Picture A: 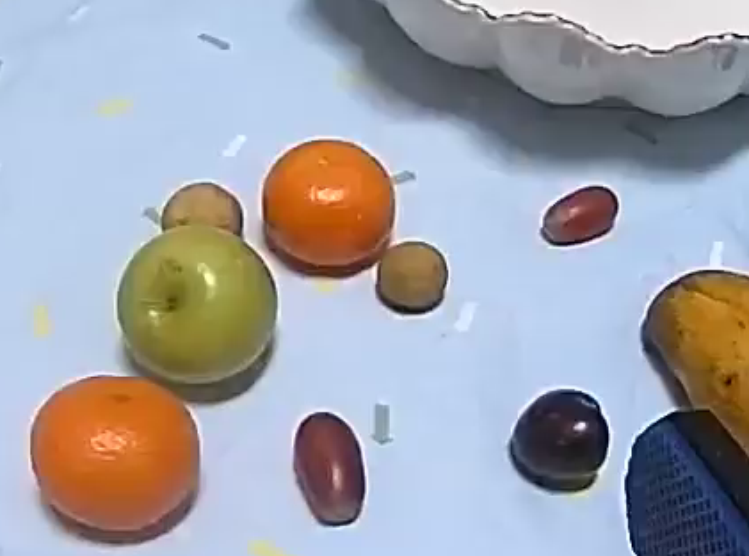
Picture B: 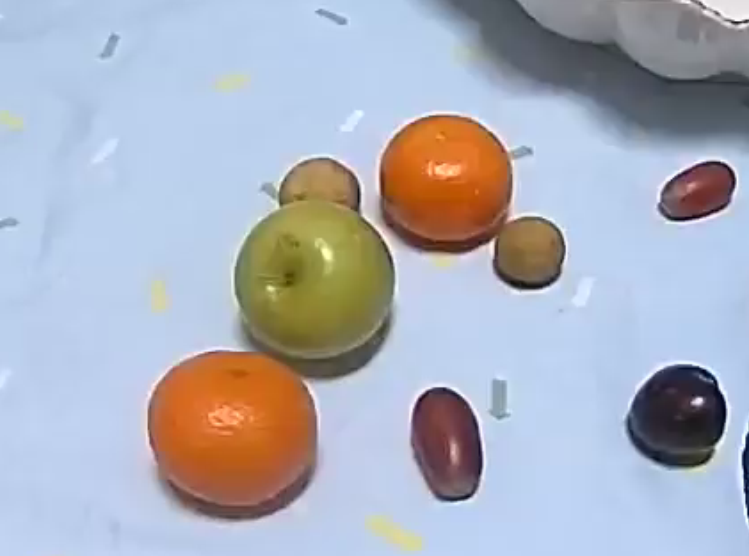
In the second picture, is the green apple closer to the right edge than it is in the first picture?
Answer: yes
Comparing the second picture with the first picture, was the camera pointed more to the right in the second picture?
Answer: no
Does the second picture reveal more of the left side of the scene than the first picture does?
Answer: yes
